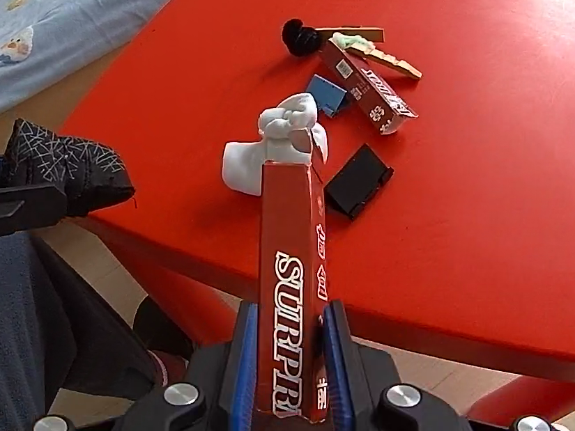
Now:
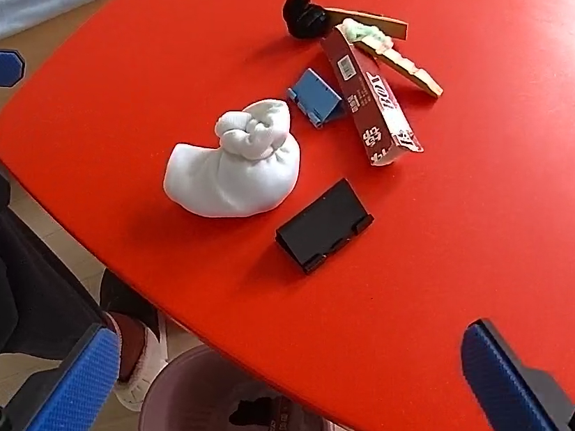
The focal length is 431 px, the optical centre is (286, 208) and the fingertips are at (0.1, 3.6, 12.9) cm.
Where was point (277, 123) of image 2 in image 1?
[309, 108]
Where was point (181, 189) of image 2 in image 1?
[238, 176]
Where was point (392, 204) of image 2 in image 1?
[403, 159]
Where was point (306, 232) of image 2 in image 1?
[345, 188]
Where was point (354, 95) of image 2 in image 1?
[355, 87]
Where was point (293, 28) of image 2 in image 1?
[293, 48]
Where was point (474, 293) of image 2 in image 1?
[485, 211]
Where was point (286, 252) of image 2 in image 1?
[333, 206]
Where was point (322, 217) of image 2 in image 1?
[354, 175]
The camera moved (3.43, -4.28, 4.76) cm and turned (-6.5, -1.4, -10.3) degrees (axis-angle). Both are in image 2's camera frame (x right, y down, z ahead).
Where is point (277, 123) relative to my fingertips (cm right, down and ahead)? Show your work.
In image 1: (309, 108)
Lens distortion: small
Without the rotation = (309, 108) rotated by (6.5, 1.4, 10.3) degrees = (343, 62)
Parallax in x = 343 - 277 = 66 px
Pixels from centre = 343 - 286 = 57 px
Depth = (focal length * move right - pixels from centre * move ahead) / parallax = (431 * 3.43 - 57 * 4.76) / 66 = (1478.33 - 271.32) / 66 = 1207.01 / 66 = 18.3 cm
Right of the camera = (x - centre x) * depth / focal length = (277 - 286) * 18.3 / 431 = -0.4 cm
Down from the camera = (y - centre y) * depth / focal length = (123 - 208) * 18.3 / 431 = -3.6 cm
Offset = (right, down, depth) - fingertips = (-0.4, -3.6, 18.3) - (0.1, 3.6, 12.9) = (-0.5, -7.2, 5.4) cm
Would the fingertips close on that exact spot? no
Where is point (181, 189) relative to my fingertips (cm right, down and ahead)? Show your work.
In image 1: (238, 176)
Lens distortion: small
Without the rotation = (238, 176) rotated by (6.5, 1.4, 10.3) degrees = (259, 119)
Parallax in x = 259 - 181 = 78 px
Pixels from centre = 259 - 286 = -27 px
Depth = (focal length * move right - pixels from centre * move ahead) / parallax = (431 * 3.43 - (-27) * 4.76) / 78 = (1478.33 - (-128.52)) / 78 = 1606.85 / 78 = 20.6 cm
Right of the camera = (x - centre x) * depth / focal length = (181 - 286) * 20.6 / 431 = -5.0 cm
Down from the camera = (y - centre y) * depth / focal length = (189 - 208) * 20.6 / 431 = -0.9 cm
Offset = (right, down, depth) - fingertips = (-5.0, -0.9, 20.6) - (0.1, 3.6, 12.9) = (-5.1, -4.5, 7.7) cm
Would the fingertips close on that exact spot? no
